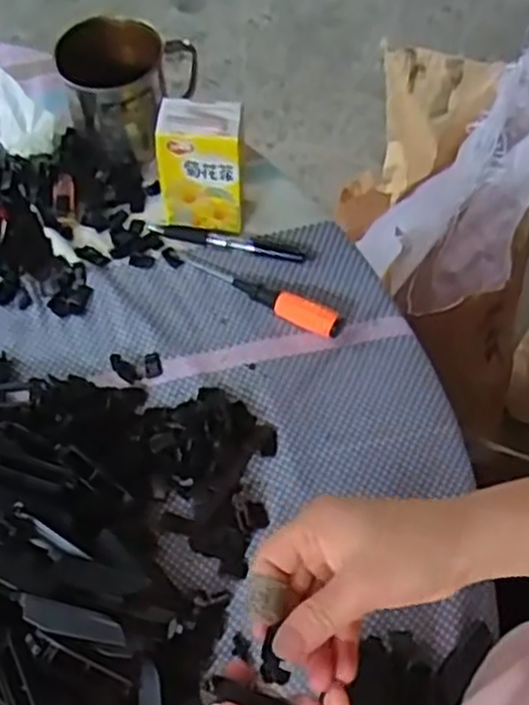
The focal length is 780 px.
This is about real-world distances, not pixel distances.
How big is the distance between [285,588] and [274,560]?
0.048 ft

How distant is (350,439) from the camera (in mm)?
602

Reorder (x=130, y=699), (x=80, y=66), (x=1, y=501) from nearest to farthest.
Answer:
1. (x=130, y=699)
2. (x=1, y=501)
3. (x=80, y=66)

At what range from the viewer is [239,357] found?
636 millimetres

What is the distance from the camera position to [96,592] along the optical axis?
48.1cm

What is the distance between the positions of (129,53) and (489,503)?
0.550 metres

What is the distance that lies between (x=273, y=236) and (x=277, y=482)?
230mm

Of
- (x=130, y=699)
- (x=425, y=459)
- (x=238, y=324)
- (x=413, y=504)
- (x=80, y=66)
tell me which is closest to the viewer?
(x=413, y=504)

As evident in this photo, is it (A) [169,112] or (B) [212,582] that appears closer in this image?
(B) [212,582]

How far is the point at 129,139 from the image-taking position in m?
0.749

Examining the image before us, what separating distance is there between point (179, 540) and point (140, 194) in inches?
13.01

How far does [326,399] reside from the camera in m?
0.618

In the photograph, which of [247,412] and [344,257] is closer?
[247,412]

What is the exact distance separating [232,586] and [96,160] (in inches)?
16.43

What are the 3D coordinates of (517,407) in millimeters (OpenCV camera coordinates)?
(477, 109, 1507)

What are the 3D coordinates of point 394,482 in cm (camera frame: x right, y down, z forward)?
(9.8, 9.9, 58.5)

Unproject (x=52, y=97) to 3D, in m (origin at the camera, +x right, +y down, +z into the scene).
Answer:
(-0.216, -0.254, 0.816)

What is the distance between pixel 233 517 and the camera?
55.9 centimetres

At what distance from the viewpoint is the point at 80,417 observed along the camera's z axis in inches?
22.93

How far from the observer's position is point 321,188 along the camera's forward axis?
5.767ft

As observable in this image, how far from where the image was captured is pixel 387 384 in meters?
0.627

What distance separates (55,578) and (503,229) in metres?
0.849

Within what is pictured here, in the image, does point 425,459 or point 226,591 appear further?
point 425,459
